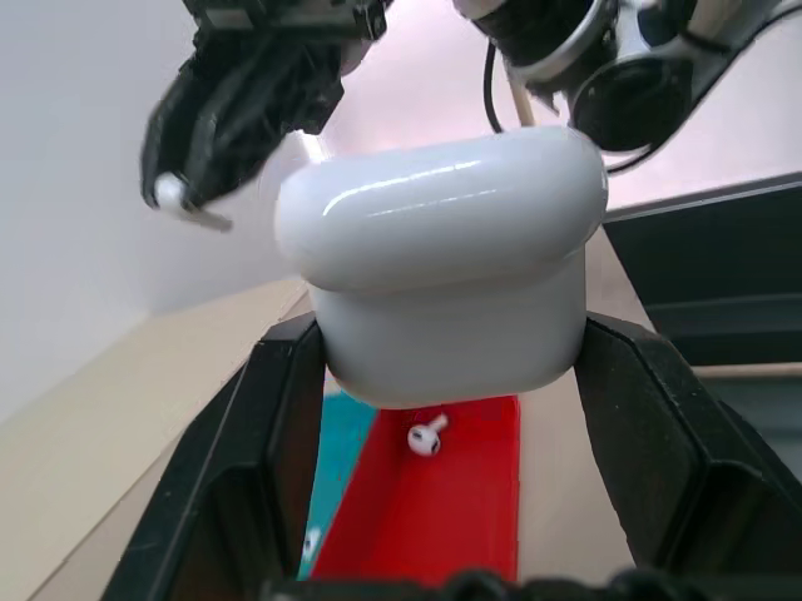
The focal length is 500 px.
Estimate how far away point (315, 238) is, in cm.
7.1
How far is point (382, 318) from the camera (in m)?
0.085
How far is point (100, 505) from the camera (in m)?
0.356
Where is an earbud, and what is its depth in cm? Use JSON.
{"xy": [424, 441], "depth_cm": 27.4}
